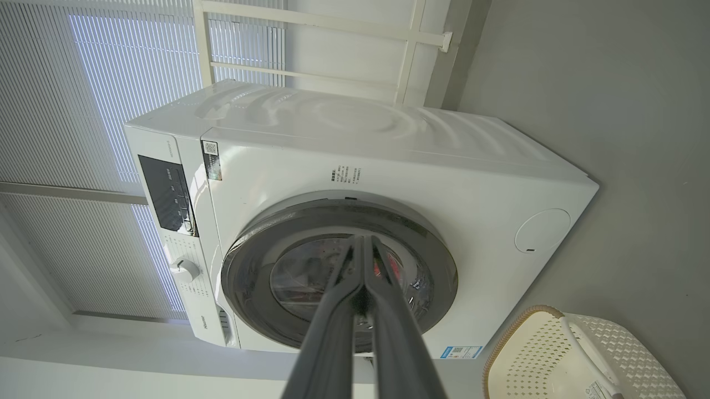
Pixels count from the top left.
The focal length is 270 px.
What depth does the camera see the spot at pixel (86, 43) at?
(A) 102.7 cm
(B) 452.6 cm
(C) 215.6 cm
A
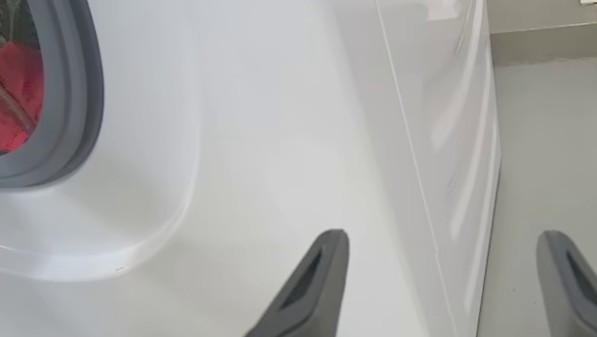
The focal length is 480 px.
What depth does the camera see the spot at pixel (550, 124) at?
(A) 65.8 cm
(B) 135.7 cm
A
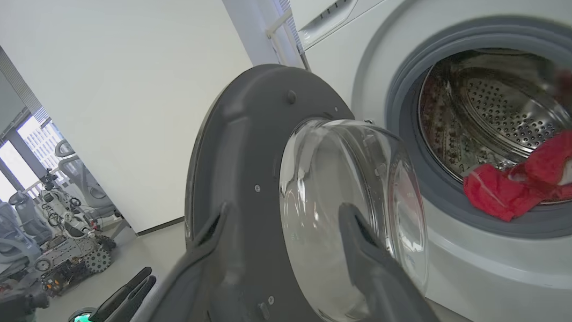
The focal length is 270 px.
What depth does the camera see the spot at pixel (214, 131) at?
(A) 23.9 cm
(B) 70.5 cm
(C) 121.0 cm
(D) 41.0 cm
A
